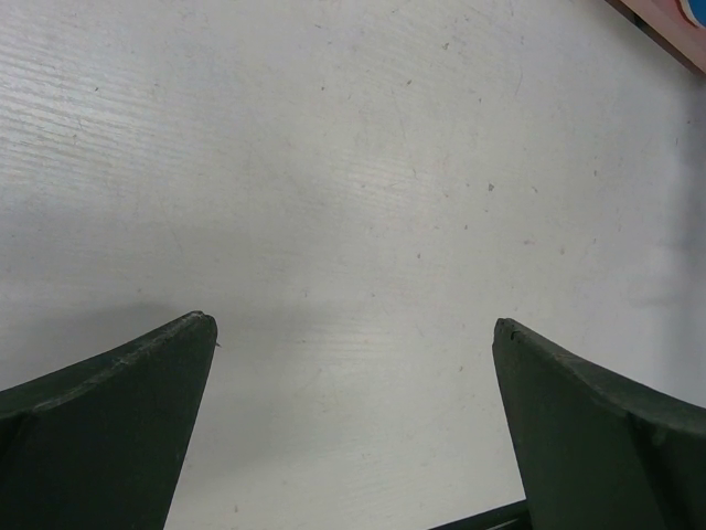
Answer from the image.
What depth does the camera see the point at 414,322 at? 10.7in
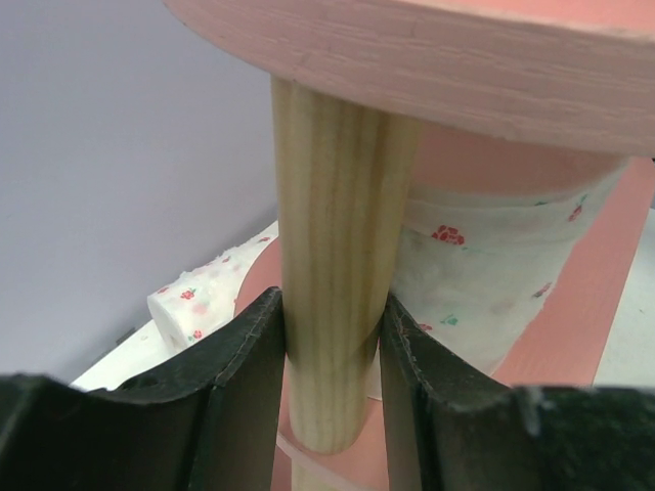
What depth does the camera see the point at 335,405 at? 5.8in
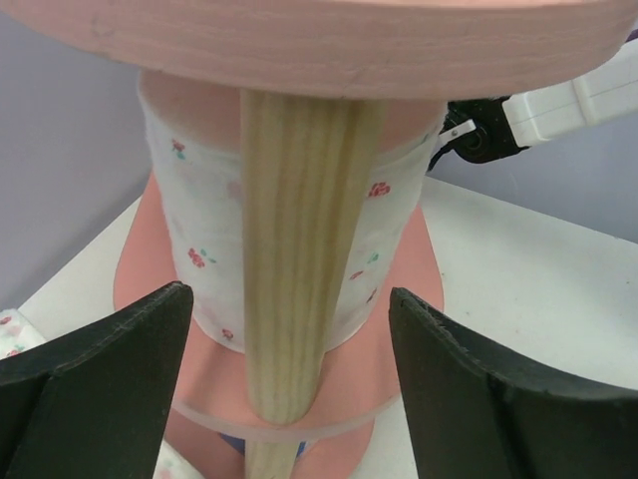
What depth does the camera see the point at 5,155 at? 14.1in
